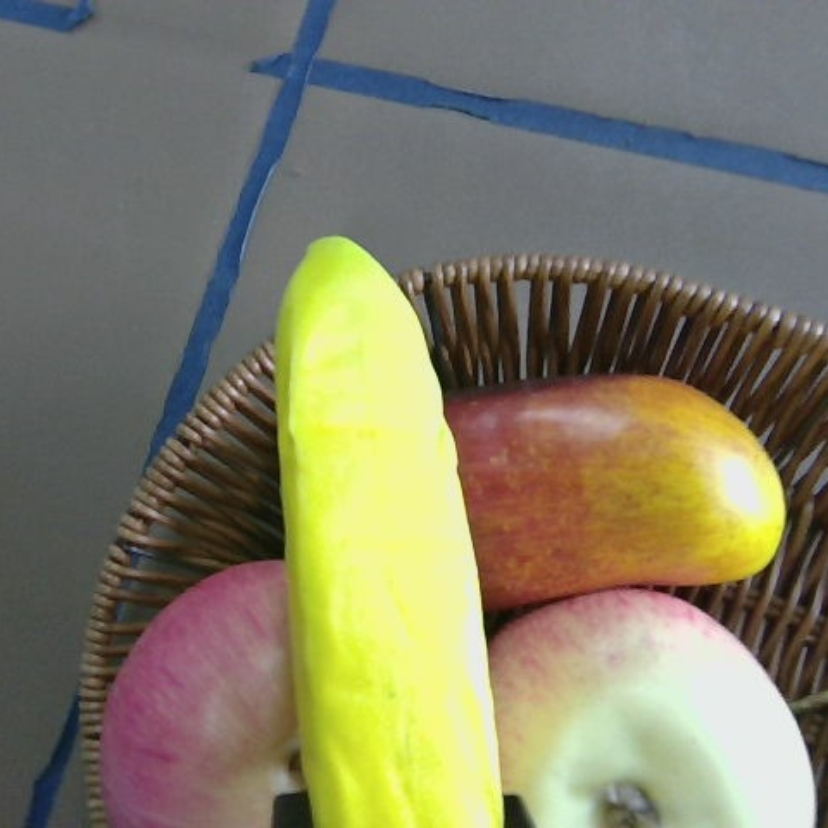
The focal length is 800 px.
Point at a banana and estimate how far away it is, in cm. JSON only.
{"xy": [390, 663], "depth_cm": 13.9}
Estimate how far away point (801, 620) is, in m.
0.220
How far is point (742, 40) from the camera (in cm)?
25.5
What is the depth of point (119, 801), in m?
0.171
